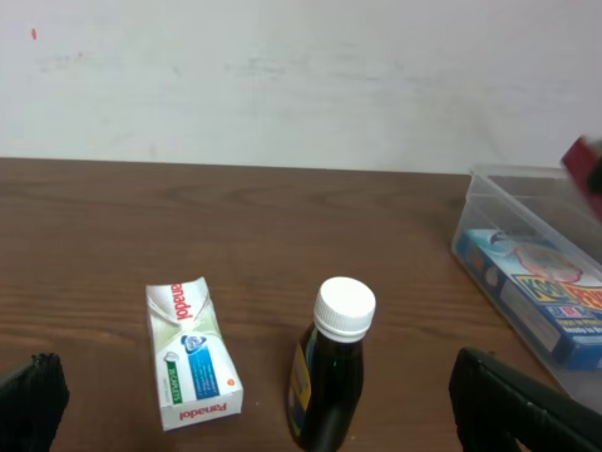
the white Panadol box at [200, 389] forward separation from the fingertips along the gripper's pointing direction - 4.2 in
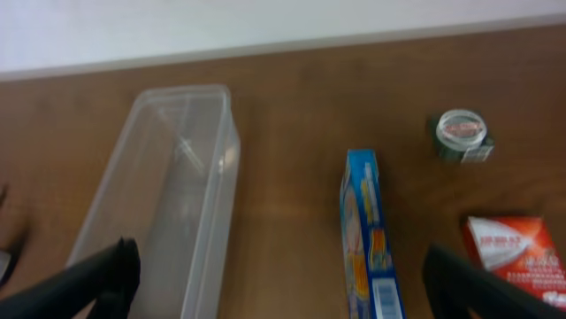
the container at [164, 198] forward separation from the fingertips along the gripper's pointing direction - 10.7 in
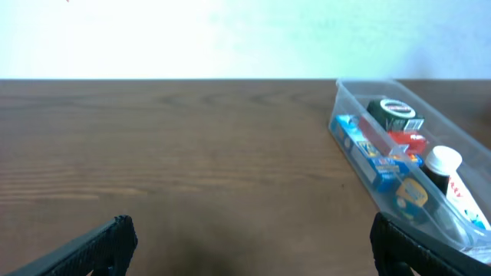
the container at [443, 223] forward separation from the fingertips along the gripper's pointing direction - 4.7 in
